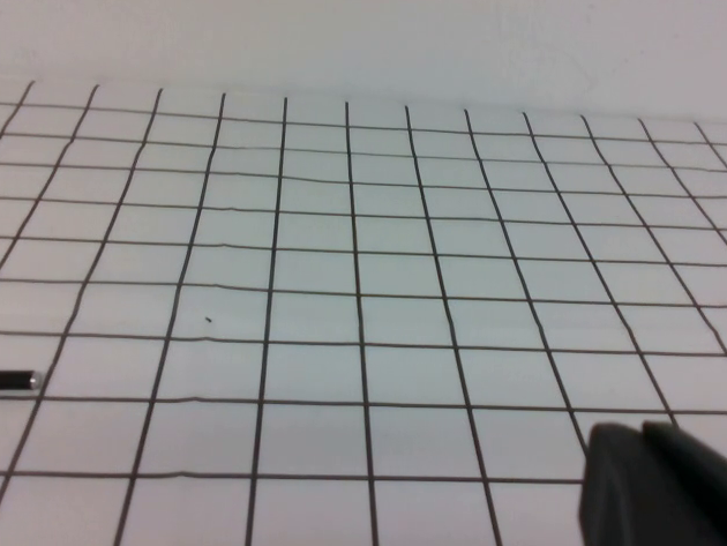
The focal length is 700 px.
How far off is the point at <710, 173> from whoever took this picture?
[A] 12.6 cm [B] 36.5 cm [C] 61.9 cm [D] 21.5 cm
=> C
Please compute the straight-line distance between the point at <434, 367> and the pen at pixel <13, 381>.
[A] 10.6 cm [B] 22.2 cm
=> B
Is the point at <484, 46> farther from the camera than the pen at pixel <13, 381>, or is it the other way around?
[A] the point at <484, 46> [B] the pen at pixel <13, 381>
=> A
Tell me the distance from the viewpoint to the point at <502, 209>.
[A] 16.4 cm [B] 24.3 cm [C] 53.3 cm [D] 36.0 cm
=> C
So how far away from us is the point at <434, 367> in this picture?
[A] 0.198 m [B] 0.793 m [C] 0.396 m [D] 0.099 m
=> C
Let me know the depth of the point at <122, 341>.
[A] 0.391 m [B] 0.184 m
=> A
